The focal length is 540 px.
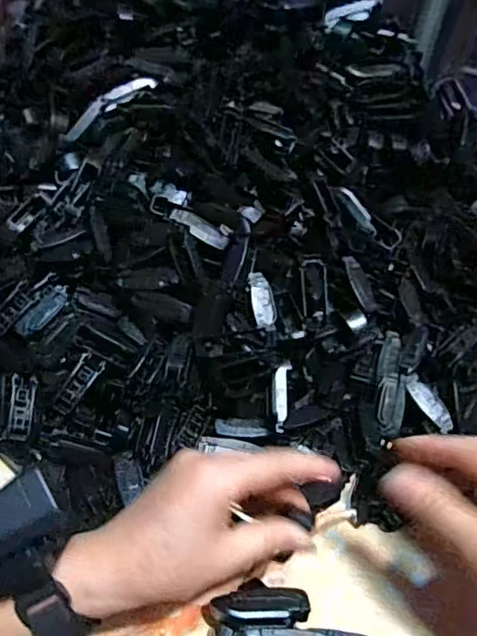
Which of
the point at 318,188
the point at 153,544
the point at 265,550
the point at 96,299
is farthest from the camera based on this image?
the point at 318,188

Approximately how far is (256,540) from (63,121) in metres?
0.359

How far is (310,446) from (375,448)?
45 mm

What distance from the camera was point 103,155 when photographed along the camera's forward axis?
1.451ft

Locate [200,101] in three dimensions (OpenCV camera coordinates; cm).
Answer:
(-3.7, -18.1, 49.4)

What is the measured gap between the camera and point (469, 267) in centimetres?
50.7

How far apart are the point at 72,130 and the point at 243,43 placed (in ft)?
0.577

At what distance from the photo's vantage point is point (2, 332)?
39.6 centimetres

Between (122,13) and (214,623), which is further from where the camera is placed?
(122,13)

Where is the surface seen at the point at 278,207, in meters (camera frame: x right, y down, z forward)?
(0.028, -0.085, 0.463)

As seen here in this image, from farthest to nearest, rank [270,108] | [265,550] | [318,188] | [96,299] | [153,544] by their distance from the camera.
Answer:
[270,108] → [318,188] → [96,299] → [265,550] → [153,544]

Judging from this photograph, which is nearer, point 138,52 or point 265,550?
point 265,550

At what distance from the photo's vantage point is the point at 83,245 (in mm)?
426

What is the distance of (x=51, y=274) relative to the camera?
0.426m

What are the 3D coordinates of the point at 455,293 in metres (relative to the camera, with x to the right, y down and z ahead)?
(0.175, -0.015, 0.491)

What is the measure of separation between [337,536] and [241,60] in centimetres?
40.5

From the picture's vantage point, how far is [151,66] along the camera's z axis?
0.497m

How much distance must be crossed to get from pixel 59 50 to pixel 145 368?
29.9 cm

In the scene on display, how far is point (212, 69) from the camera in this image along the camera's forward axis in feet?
1.670

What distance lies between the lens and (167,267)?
0.415 metres

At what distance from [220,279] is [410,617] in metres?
0.261

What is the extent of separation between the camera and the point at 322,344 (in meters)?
0.428
